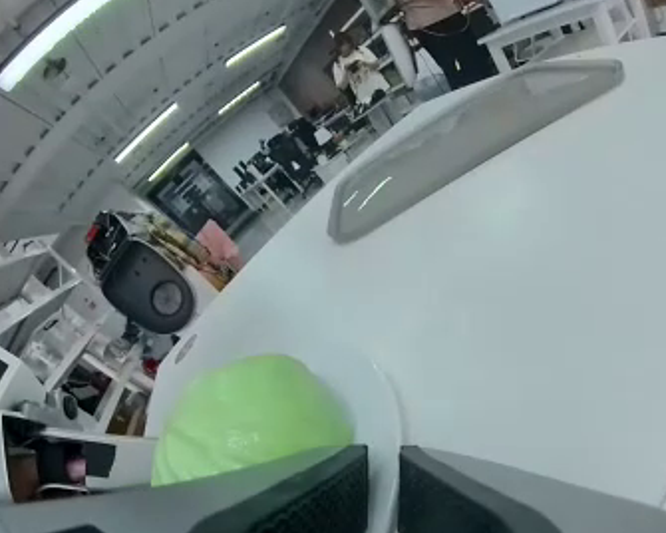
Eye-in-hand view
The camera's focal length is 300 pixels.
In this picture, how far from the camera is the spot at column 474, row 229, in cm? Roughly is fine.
19cm
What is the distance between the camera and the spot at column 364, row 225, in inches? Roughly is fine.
12in
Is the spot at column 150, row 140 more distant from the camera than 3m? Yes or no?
Yes
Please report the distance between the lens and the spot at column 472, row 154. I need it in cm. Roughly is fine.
26cm
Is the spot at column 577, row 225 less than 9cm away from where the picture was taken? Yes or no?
No
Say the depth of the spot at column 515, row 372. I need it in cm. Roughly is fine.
10cm
